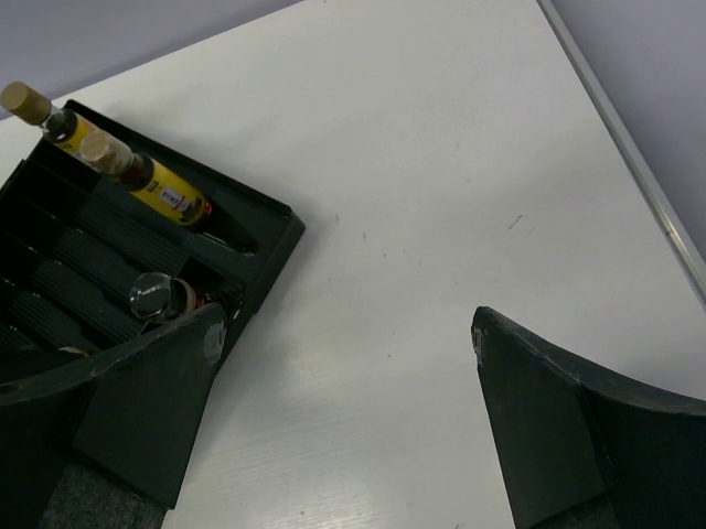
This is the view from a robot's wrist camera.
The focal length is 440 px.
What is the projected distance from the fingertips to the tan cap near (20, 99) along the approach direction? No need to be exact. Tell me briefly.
26 cm forward.
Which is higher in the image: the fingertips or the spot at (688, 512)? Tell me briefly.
In the image, the fingertips appear higher than the spot at (688, 512).
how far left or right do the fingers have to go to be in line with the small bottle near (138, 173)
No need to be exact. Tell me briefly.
Should be 19 cm to the left.
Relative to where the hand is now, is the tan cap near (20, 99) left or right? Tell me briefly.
left
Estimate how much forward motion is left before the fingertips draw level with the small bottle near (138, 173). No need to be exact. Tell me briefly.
Around 22 cm to go.
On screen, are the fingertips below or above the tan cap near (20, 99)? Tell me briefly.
The fingertips appear below the tan cap near (20, 99) in the camera image.
